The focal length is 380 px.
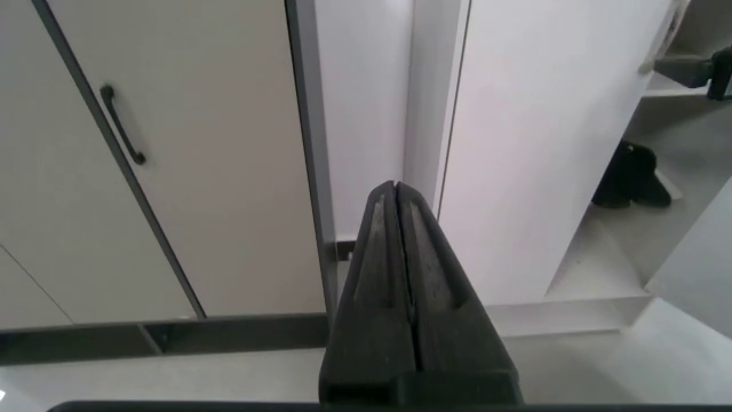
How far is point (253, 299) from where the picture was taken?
2.243ft

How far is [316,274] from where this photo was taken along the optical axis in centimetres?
64.5

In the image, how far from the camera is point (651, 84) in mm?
460

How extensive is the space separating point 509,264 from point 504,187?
7.52 inches

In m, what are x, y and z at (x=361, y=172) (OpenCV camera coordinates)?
(0.002, -0.089, 0.832)

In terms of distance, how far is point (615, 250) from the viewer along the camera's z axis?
808mm

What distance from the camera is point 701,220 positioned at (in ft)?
2.020

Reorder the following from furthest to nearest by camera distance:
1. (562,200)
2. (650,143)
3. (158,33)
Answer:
(650,143) → (562,200) → (158,33)

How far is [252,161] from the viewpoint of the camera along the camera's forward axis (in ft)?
1.600

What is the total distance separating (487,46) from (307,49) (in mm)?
207

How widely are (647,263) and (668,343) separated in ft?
0.811

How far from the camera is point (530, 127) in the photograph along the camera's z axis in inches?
19.11

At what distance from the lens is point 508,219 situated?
1.949ft

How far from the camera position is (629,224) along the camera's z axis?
2.533 ft

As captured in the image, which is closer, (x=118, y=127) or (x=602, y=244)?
(x=118, y=127)

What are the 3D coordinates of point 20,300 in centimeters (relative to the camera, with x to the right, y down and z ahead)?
(-60.3, 15.6, 65.2)

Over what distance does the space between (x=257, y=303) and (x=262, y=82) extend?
0.425 m

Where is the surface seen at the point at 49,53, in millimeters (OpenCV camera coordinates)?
(-329, -169, 389)

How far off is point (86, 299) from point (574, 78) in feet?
2.760

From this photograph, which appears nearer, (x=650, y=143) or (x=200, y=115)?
(x=200, y=115)

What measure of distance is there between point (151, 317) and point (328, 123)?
1.660ft

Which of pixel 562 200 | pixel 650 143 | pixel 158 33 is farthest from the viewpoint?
pixel 650 143
